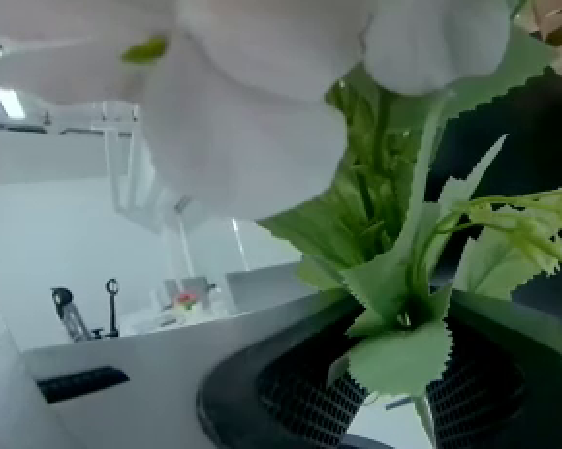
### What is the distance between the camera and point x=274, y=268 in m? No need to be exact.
1.09 m.

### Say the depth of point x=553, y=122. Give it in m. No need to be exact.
0.19 m.

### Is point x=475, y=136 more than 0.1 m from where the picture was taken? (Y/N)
Y.

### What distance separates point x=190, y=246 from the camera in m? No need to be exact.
3.25 m.

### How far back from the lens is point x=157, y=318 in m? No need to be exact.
2.29 m.

